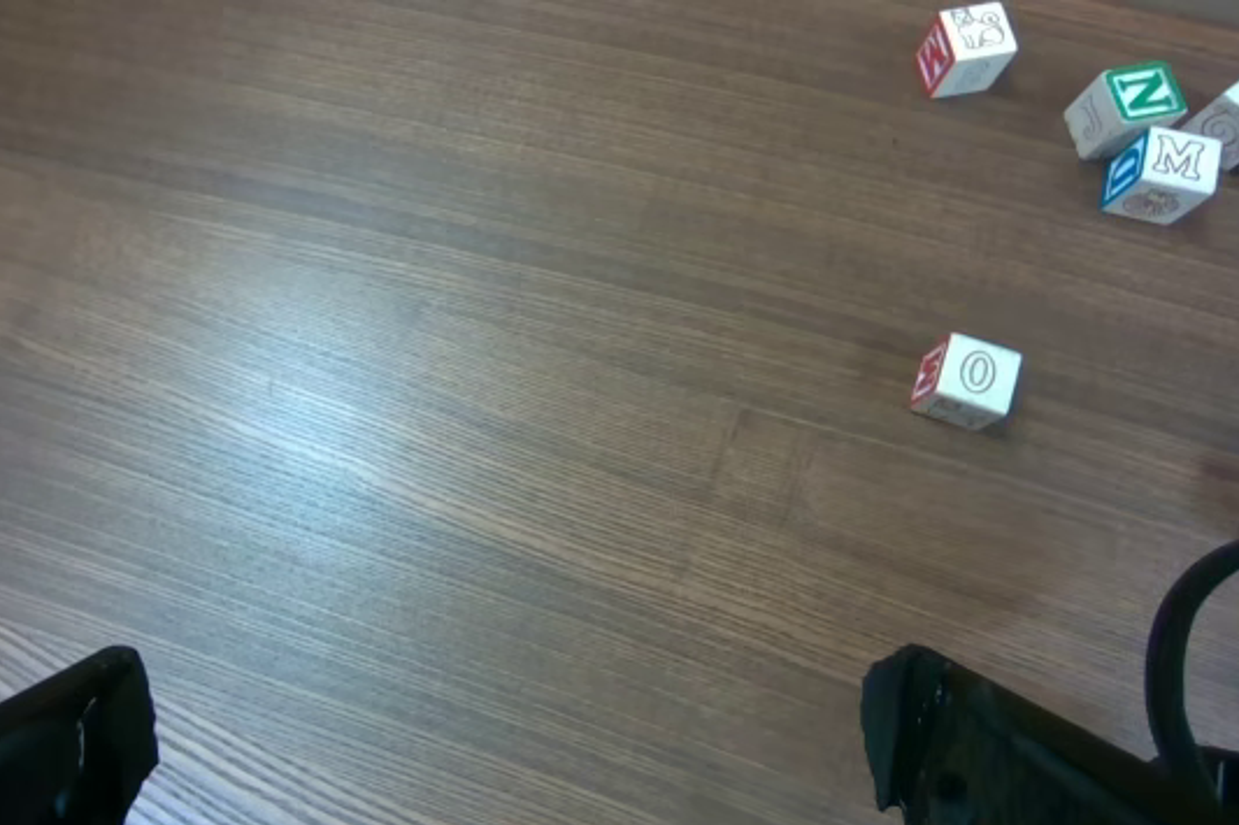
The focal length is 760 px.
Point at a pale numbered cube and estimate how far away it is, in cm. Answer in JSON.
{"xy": [1163, 170], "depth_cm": 34.1}
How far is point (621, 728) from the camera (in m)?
0.324
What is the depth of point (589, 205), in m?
0.396
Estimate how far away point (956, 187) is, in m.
0.381
